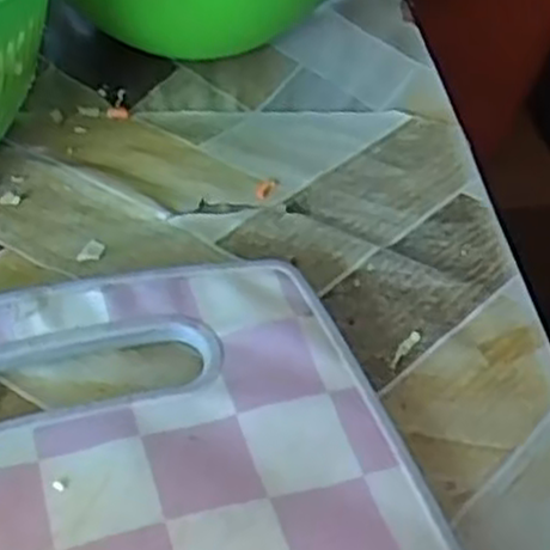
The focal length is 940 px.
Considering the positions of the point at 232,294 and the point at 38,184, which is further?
the point at 38,184

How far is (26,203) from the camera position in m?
0.428

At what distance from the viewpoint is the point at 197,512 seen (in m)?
0.315

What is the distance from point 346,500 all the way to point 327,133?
22.2cm

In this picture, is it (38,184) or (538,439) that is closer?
(538,439)

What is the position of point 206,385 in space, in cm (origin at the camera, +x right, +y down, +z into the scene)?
(-2.6, 4.1, 35.4)

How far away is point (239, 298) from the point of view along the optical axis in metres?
0.379

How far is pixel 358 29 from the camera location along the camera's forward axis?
1.842 feet

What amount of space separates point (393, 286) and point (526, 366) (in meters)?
0.066

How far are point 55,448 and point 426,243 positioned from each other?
7.83 inches

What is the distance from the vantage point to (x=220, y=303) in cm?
37.7

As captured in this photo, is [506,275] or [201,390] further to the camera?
[506,275]

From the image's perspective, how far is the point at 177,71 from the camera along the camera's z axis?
19.84 inches

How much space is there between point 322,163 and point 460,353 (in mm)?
129

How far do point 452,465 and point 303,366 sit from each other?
0.068 meters

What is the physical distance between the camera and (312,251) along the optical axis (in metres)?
0.427

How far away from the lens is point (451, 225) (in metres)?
0.450

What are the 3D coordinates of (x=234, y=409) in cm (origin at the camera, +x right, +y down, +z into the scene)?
(-1.5, 5.0, 34.8)

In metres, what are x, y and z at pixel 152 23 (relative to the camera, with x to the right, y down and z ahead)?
(-0.063, -0.129, 0.474)

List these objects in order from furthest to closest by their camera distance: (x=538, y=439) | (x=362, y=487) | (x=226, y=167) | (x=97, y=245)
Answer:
1. (x=226, y=167)
2. (x=97, y=245)
3. (x=538, y=439)
4. (x=362, y=487)

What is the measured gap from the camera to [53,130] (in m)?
0.463

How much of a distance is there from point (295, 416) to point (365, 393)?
0.030 meters

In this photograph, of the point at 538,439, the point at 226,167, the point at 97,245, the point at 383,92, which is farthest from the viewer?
the point at 383,92
